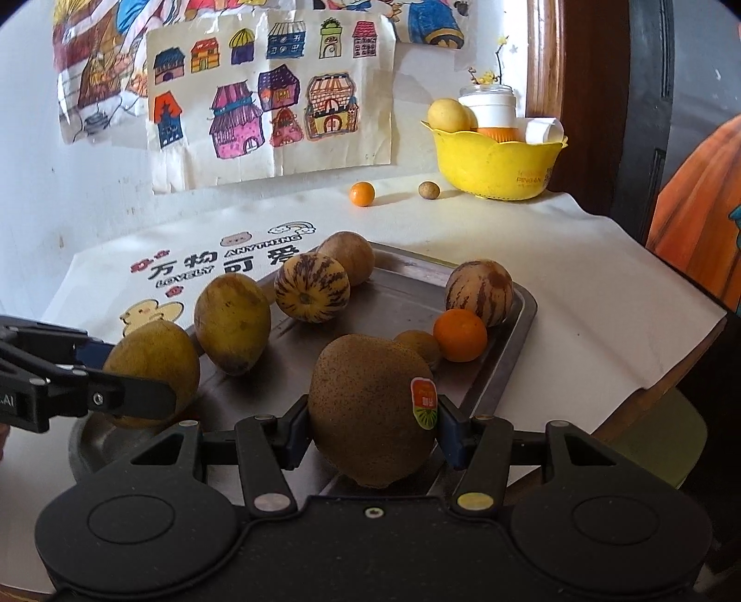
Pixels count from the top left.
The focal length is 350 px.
**Question:** Scanning upward from the bottom edge of the image, which of the brown fruit @ (366, 429) or the large yellow fruit @ (312, 283) do you hit last?
**Answer:** the large yellow fruit

**Question:** Suppose a laser rangefinder on the camera measures both. Which reflection returns later, the large yellow fruit @ (312, 283) or the brown fruit @ (366, 429)?
**Answer:** the large yellow fruit

**Question:** Dragging both straight at the camera, does the large yellow fruit @ (312, 283) reach it before the brown fruit @ (366, 429)?
**Answer:** no

